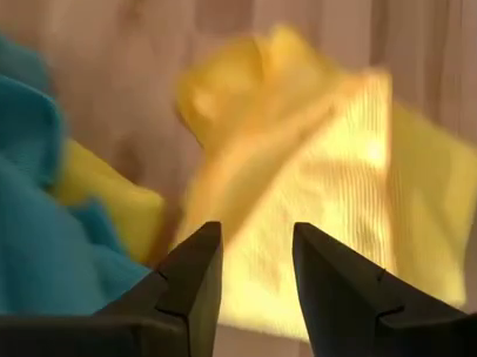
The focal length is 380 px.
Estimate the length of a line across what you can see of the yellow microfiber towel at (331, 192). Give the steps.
True size ≈ 16.5 cm
Edges: (202, 164), (470, 223)
Apparent size = √((470 − 202)² + (223 − 164)²) = 274 px
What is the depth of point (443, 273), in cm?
20.7
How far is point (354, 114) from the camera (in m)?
0.189
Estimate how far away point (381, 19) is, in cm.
27.9
